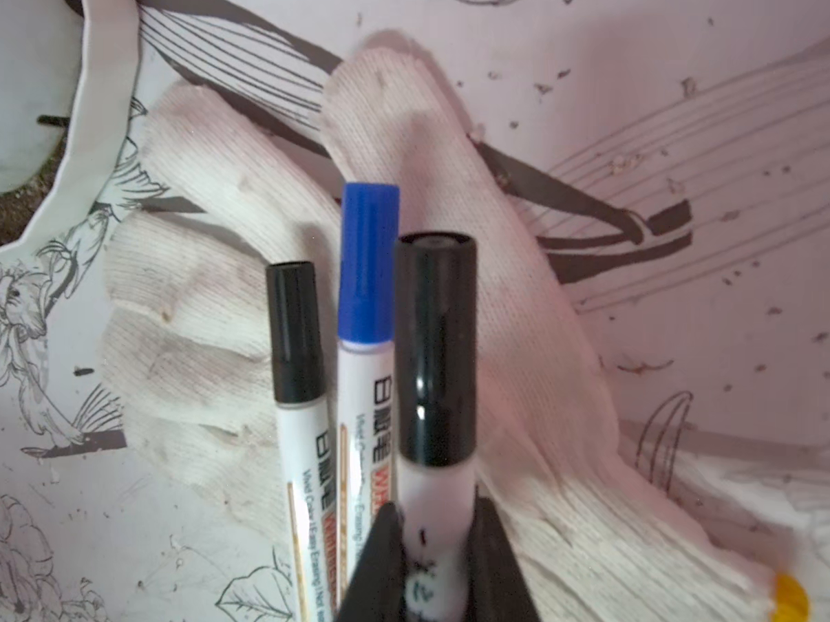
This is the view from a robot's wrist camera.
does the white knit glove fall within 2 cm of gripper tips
No
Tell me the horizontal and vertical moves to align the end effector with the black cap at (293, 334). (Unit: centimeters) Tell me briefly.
The offset is 3.8 cm left and 1.8 cm up.
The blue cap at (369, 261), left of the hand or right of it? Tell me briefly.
Left!
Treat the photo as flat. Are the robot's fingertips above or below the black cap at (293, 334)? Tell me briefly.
In the photo, the robot's fingertips are below the black cap at (293, 334).
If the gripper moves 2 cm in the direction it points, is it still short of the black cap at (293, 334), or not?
Yes
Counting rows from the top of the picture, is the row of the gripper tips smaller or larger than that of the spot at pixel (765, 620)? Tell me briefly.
The row number is smaller for the gripper tips.
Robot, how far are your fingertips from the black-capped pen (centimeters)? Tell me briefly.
4.4 cm, roughly.
